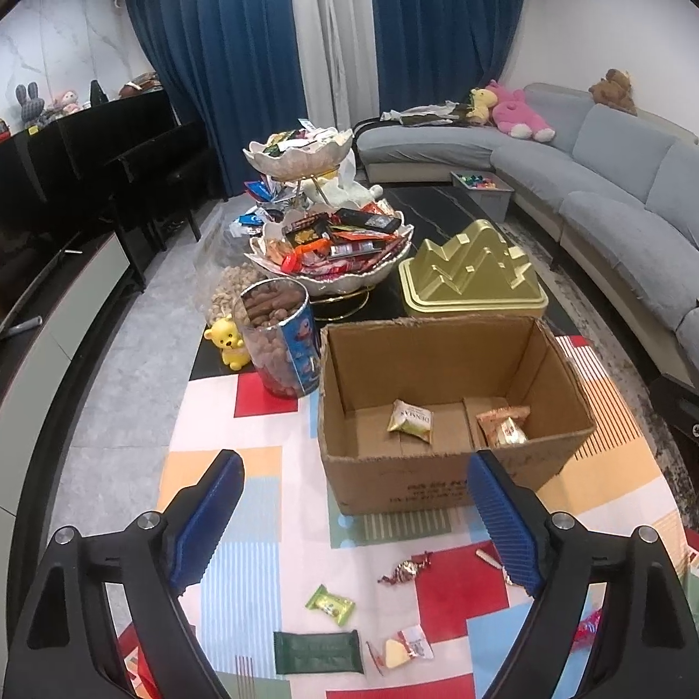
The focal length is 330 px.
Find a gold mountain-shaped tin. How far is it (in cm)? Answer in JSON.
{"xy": [471, 276], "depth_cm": 39.1}
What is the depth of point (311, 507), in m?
0.36
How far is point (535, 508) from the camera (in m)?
0.08
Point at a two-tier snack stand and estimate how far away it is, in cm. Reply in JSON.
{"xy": [329, 237], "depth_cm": 54.1}
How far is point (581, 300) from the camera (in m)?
1.13
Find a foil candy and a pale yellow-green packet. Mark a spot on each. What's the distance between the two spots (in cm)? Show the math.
Foil candy: pixel (405, 569), depth ≈ 28.6 cm
Pale yellow-green packet: pixel (411, 422), depth ≈ 37.6 cm
Gap across the image ≈ 14.1 cm
Depth gap = 37.6 - 28.6 = 9.0 cm
Total distance = √(gap across the image² + depth gap²) = √(14.1² + 9.0²) = 16.7 cm
